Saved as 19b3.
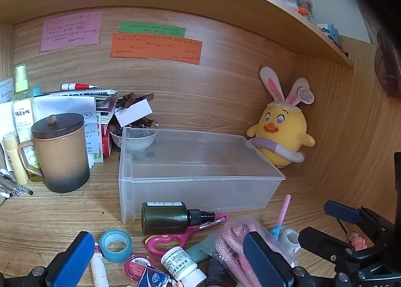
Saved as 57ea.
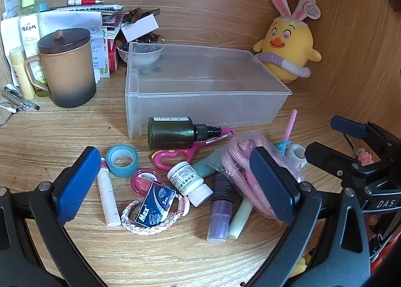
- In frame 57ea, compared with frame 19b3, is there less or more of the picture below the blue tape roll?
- more
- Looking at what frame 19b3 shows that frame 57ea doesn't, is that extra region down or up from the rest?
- up
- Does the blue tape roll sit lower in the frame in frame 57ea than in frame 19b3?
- no
